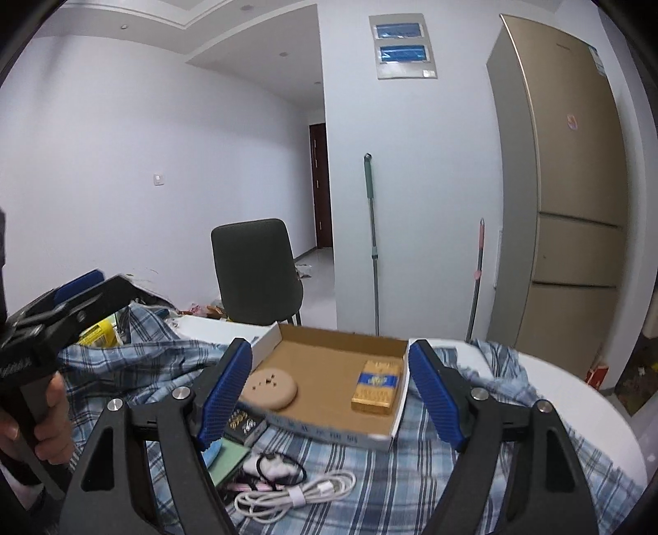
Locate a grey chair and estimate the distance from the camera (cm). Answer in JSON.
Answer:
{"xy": [255, 272], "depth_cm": 113.0}

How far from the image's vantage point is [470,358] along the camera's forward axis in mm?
380

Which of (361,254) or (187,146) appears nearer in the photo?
(361,254)

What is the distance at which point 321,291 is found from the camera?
277.2 centimetres

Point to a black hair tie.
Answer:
[280,465]

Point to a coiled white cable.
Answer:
(296, 492)

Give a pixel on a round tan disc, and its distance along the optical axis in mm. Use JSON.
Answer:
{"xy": [269, 389], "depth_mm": 328}

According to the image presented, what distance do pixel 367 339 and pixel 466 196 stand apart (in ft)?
3.609

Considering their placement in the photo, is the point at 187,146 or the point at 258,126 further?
the point at 258,126

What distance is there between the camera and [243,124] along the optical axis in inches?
91.62

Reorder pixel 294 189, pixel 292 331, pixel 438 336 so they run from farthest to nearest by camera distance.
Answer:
pixel 294 189, pixel 438 336, pixel 292 331

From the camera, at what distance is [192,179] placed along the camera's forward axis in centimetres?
184.3

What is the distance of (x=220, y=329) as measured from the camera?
53.6 cm

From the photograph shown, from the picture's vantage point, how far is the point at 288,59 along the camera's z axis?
6.079 feet

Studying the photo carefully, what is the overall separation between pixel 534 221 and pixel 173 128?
2.392m

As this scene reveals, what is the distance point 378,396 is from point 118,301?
0.300m

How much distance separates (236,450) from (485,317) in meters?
1.483

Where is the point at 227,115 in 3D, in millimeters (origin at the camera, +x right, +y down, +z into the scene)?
(-1029, -1631, 2064)

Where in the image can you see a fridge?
(568, 185)

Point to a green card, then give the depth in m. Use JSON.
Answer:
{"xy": [230, 457], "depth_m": 0.202}

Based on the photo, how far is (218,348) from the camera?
0.411 m

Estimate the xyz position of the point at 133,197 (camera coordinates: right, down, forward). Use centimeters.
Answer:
(-136.5, -54.2, 132.6)

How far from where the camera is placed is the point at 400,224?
51.28 inches
